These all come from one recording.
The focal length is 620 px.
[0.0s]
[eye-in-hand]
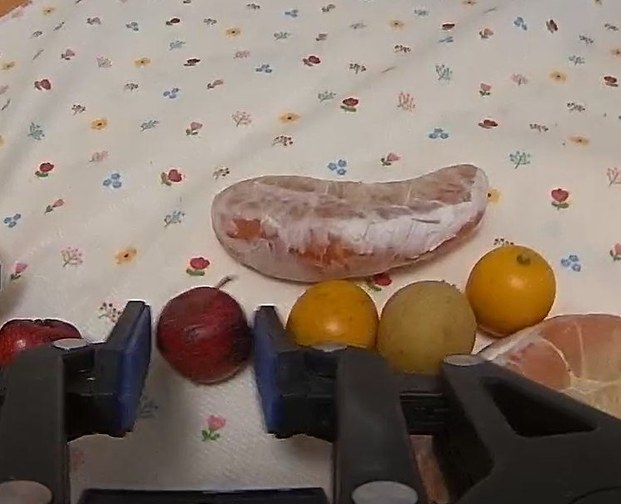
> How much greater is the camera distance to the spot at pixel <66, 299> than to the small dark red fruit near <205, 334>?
1.3 inches
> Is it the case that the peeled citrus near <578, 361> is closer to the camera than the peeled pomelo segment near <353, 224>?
yes
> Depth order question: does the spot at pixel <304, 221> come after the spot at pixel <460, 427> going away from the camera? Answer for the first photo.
yes
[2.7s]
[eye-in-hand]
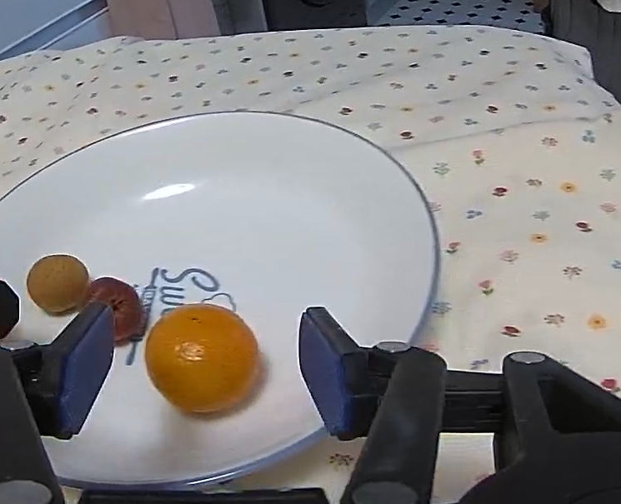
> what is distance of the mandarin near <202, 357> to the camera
7.8 inches
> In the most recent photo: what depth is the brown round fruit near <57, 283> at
9.7 inches
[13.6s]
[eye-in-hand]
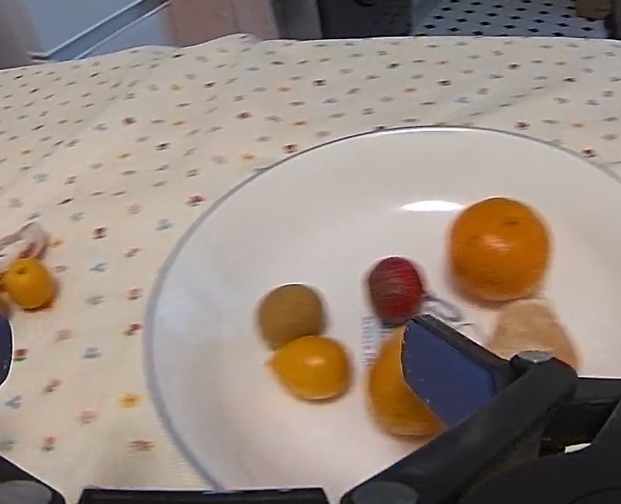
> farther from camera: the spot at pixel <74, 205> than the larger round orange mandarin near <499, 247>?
yes
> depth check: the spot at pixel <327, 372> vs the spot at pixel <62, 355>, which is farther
the spot at pixel <62, 355>
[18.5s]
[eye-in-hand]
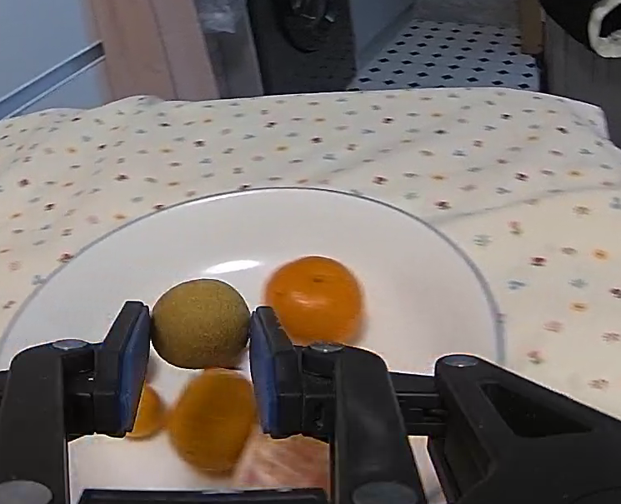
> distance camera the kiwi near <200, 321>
5.2 inches
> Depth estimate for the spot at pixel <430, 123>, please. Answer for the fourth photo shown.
17.1 inches
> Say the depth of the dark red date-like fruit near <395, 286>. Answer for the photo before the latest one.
9.3 inches
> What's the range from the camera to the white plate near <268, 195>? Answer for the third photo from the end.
11.3 inches
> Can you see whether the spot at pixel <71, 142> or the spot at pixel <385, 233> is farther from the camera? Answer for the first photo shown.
the spot at pixel <71, 142>
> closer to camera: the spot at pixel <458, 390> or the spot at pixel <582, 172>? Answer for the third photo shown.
the spot at pixel <458, 390>
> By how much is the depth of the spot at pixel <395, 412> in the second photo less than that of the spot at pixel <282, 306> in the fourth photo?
6.9 inches
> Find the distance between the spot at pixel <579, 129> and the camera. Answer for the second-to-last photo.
13.4 inches
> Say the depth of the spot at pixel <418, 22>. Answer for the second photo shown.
85.5 inches
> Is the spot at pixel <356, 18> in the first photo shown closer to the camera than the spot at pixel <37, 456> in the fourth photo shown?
no
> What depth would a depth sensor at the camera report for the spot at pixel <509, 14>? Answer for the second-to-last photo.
86.4 inches
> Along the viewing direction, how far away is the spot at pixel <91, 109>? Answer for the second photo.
15.7 inches
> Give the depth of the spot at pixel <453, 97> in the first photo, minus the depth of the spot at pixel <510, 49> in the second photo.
-6.4 inches
